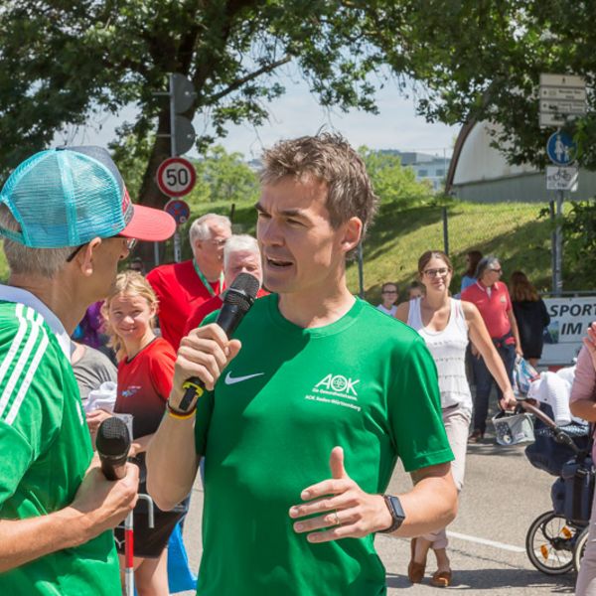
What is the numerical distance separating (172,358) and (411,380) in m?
3.20

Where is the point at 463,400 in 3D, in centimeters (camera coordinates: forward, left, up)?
(799, -111, -69)

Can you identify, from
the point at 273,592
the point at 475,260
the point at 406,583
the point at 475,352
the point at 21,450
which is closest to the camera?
the point at 21,450

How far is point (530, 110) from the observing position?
1833cm

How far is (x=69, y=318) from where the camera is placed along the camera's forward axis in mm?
2797

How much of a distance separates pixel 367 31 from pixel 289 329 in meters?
24.3

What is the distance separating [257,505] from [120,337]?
10.9ft

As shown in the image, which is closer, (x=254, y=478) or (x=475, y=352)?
(x=254, y=478)

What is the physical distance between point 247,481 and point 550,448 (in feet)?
17.3

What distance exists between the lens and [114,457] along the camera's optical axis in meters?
2.56

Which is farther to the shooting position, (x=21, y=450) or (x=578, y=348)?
(x=578, y=348)

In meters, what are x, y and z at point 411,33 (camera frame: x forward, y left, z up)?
(17.03, -1.62, 3.77)

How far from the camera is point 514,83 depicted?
700 inches

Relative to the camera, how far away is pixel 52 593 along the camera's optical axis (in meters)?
2.53

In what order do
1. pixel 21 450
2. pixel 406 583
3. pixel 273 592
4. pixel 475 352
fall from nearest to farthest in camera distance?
pixel 21 450 < pixel 273 592 < pixel 406 583 < pixel 475 352

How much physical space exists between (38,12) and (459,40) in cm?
1283

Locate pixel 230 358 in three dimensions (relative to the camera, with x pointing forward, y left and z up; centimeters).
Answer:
(288, 16, -15)

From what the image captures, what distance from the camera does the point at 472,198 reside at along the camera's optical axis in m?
51.9

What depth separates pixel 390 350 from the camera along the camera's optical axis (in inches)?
124

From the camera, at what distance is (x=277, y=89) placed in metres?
30.3

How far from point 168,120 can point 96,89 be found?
10.2ft

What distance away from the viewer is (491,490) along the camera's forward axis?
35.3ft

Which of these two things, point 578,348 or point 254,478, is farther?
point 578,348
